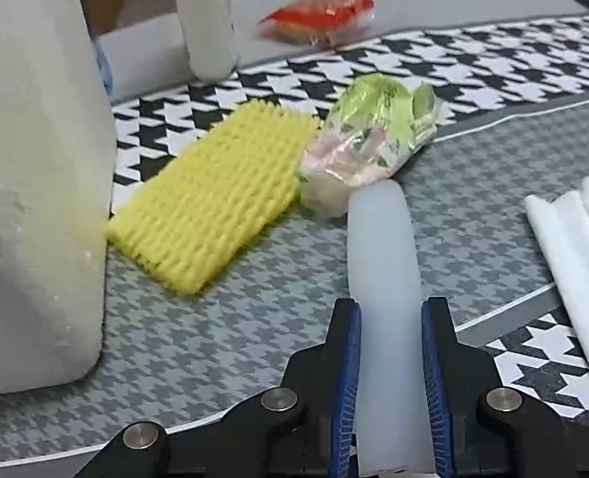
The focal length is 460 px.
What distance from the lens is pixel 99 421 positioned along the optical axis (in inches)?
6.00

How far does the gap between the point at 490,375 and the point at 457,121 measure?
0.191 m

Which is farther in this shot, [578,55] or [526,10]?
[526,10]

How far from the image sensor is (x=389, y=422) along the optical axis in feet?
0.344

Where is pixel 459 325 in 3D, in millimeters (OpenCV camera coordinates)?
(60, 33, 160)

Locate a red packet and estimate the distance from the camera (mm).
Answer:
(319, 15), 308 mm

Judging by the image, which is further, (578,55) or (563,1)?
(563,1)

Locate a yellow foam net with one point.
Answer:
(215, 197)

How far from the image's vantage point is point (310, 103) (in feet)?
0.879

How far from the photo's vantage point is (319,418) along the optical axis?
0.256ft

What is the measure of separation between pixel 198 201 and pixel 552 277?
15.3 cm

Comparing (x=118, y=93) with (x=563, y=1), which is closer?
(x=118, y=93)

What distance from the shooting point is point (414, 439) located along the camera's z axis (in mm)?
102

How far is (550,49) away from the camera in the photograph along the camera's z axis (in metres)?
0.292

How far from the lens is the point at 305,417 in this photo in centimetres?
7.9

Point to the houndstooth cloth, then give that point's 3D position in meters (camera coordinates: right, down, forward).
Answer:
[535,153], at (0.125, -0.044, 0.213)

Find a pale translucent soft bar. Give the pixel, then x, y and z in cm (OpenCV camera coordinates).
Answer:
[382,242], at (2.7, 0.1, 14.1)

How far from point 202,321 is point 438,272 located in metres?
0.096

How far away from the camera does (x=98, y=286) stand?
0.598 feet

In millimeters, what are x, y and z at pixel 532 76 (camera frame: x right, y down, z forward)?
(160, -111, 267)

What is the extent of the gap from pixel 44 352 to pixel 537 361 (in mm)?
176
